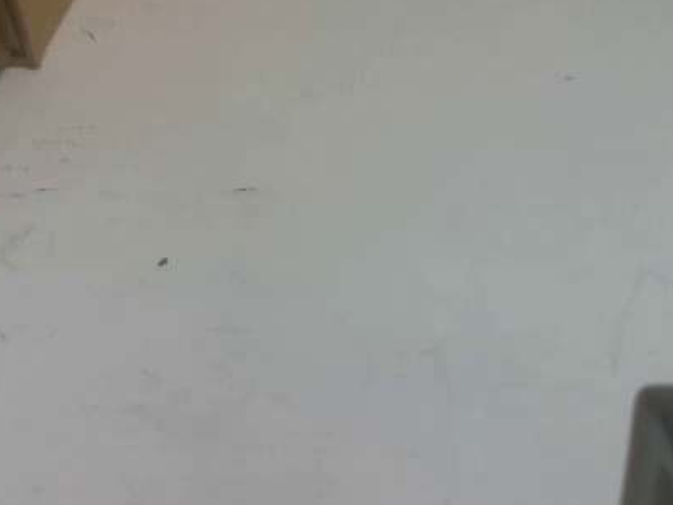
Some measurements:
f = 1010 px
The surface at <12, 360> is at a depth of 31.8 cm.
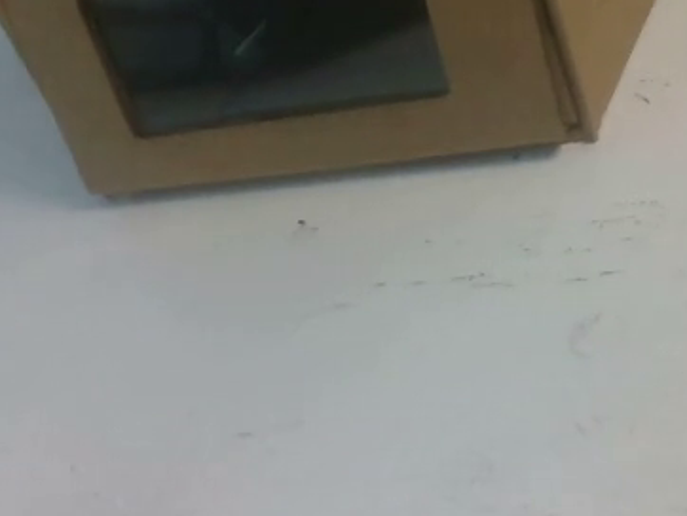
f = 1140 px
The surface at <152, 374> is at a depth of 47.9 cm.
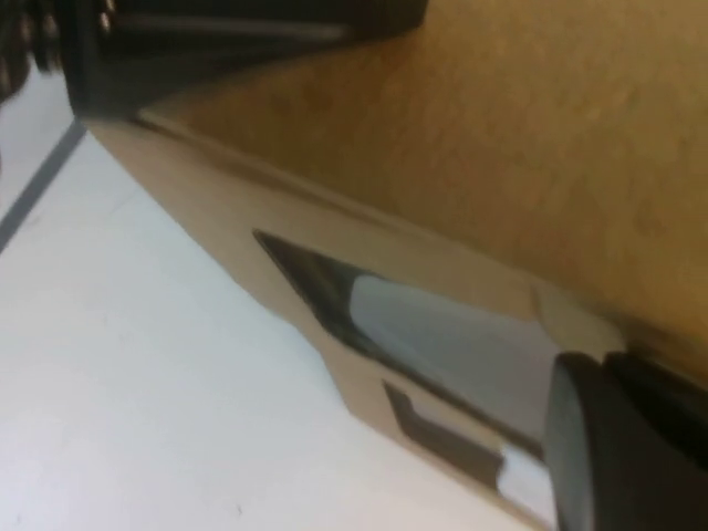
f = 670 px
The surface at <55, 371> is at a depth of 53.7 cm.
